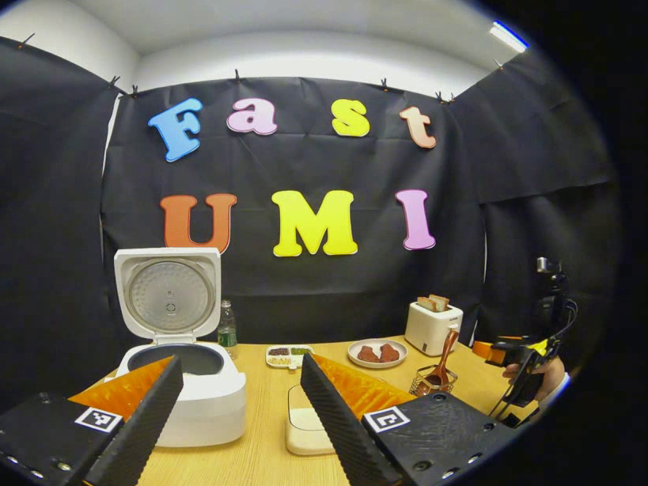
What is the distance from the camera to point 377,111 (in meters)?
1.118

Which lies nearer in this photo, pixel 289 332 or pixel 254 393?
pixel 254 393

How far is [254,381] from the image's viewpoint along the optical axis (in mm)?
579

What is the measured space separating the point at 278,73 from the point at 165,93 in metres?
0.611

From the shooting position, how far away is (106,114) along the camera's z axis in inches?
27.01

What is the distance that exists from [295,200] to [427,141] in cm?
76.8

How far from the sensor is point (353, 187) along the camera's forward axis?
1067 mm

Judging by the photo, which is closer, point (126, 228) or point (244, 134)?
point (126, 228)

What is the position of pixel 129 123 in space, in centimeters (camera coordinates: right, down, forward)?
(-88.7, -69.6, 82.7)

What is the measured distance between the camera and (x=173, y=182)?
893mm

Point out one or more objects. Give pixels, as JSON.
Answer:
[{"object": "light wooden table", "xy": [253, 467]}, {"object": "white rectangular container", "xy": [308, 428]}]

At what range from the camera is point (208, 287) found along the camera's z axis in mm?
507

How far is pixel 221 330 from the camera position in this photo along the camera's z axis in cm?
67.6

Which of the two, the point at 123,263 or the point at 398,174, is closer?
the point at 123,263

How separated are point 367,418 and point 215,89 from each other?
1408mm

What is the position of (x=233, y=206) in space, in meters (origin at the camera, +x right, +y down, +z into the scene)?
(-0.356, -0.171, 0.956)

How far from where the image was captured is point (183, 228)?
0.891 m

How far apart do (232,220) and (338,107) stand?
0.809m
